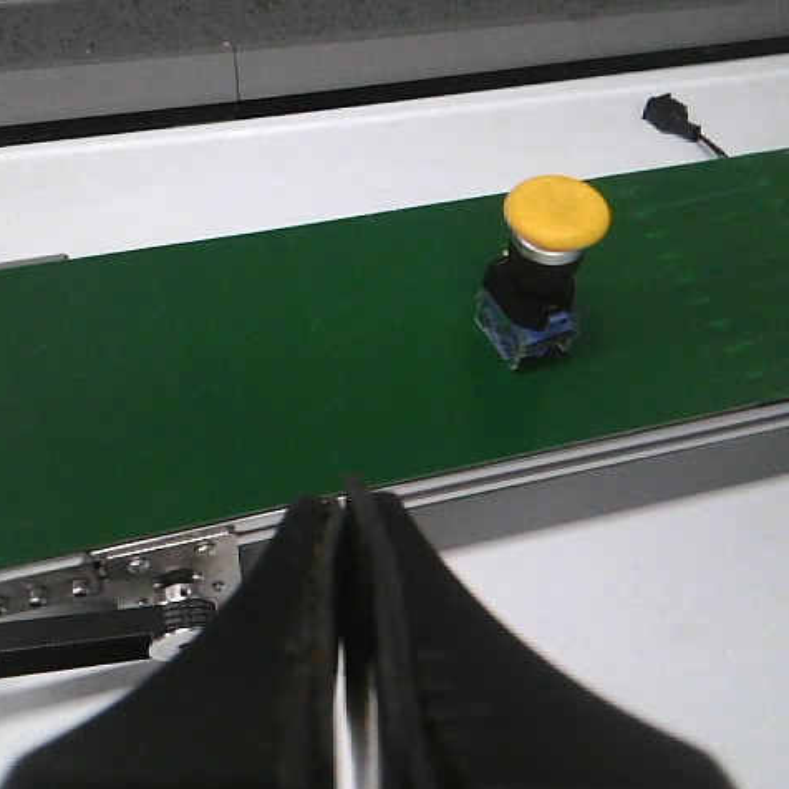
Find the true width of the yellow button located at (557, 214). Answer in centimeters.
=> 3.7 centimeters
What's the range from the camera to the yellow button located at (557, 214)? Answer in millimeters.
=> 292 millimeters
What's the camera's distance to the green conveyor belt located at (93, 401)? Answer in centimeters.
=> 33.5 centimeters
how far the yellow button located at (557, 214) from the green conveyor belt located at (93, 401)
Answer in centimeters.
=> 19.7 centimeters
